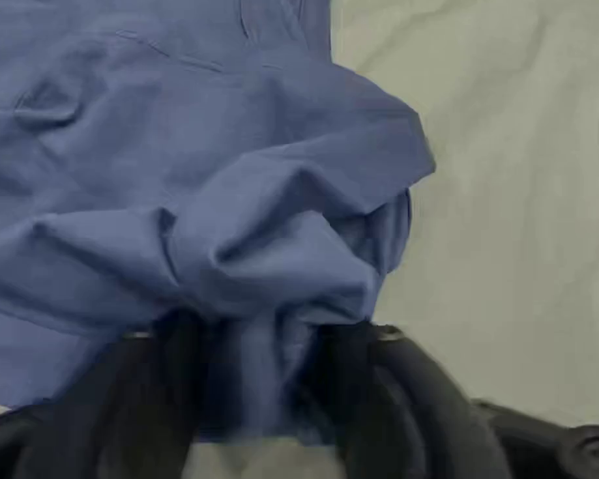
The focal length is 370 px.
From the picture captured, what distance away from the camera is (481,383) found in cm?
12.6

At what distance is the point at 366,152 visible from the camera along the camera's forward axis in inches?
4.83

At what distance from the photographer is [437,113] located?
15.9cm

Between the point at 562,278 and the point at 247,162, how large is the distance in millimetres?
148

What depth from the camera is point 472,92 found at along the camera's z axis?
0.551ft

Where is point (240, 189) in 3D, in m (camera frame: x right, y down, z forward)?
(-0.016, -0.014, 0.102)

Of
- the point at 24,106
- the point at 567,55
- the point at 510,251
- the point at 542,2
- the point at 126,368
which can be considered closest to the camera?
the point at 126,368

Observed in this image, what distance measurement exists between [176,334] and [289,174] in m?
0.055

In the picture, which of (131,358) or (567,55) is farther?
(567,55)

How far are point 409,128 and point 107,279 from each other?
114 mm

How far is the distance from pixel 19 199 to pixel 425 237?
15.4 cm

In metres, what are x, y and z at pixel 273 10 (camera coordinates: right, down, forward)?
(-0.011, -0.111, 0.157)

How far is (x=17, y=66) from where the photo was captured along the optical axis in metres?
0.127

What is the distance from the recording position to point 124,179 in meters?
0.118

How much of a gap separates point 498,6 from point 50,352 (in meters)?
0.317

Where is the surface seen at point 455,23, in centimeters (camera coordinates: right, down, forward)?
(9.8, -12.3, 18.5)

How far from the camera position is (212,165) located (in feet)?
0.397

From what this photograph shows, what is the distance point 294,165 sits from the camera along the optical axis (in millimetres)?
105

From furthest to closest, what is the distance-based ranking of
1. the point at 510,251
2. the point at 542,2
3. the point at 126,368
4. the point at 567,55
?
the point at 542,2 > the point at 567,55 > the point at 510,251 > the point at 126,368

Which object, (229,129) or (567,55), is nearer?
(229,129)

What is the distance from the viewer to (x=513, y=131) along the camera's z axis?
6.51 inches

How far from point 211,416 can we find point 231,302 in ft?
0.122

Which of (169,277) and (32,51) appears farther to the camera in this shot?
(32,51)
